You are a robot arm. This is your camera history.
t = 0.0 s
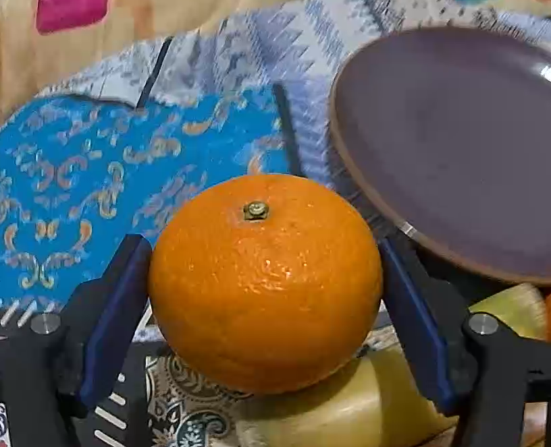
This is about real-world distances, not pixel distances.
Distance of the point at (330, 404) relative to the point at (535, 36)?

Looks like 50.5 cm.

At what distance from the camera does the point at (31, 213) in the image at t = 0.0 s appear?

That's 19.4 cm.

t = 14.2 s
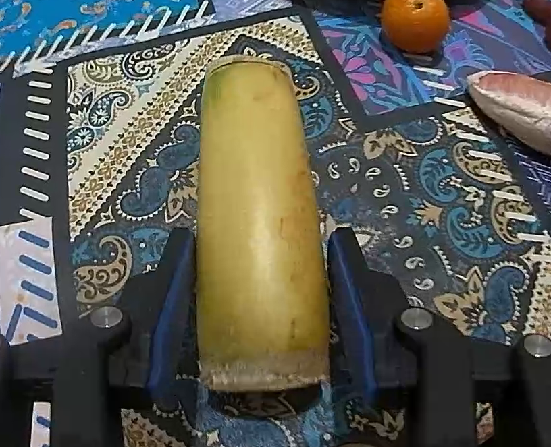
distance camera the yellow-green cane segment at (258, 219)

Looks like 10.1 cm.

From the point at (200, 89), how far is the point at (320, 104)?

They're about 5.1 cm apart.

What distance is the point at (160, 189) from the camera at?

Somewhere near 14.9 cm.

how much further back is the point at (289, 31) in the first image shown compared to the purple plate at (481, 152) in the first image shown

Around 14.8 cm deeper.

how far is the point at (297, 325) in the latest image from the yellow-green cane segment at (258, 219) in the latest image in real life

Close to 2.8 cm.

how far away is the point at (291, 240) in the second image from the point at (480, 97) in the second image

I'd say 11.8 cm.

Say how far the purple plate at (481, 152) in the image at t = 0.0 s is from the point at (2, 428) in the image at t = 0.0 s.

Straight line: 26.7 cm.

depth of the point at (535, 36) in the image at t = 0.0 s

Around 40.6 cm.

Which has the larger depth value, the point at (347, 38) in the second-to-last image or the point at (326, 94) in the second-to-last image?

The point at (347, 38) in the second-to-last image is farther.

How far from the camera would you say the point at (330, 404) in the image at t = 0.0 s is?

The point at (330, 404) in the image at t = 0.0 s sits about 11.8 cm away.

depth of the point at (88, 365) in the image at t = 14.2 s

Looks like 6.7 cm.

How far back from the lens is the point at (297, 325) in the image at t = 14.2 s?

I'd say 9.6 cm.

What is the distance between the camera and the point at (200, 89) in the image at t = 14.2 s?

The depth is 16.7 cm.

